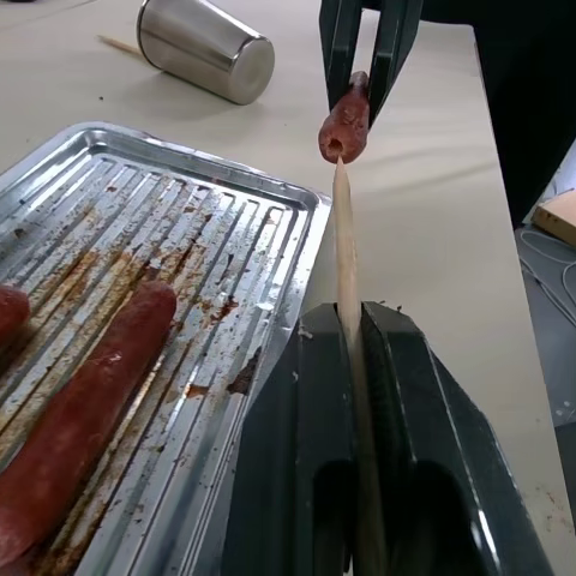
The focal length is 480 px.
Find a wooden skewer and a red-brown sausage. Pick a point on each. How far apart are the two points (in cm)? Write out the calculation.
Wooden skewer: at (371, 546), depth: about 6.5 cm
Red-brown sausage: at (33, 495), depth: about 12.0 cm
Difference across the image: about 7.9 cm
Depth difference = 12.0 - 6.5 = 5.5 cm
Total distance = sqrt(difference across the image^2 + depth difference^2) = sqrt(7.9^2 + 5.5^2) = 9.6 cm
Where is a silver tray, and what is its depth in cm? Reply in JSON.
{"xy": [111, 207], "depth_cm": 23.2}
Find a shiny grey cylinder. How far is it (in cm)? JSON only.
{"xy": [190, 39], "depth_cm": 34.3}
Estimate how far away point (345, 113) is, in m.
0.148
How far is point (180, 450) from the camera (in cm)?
14.6
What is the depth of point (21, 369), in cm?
16.2
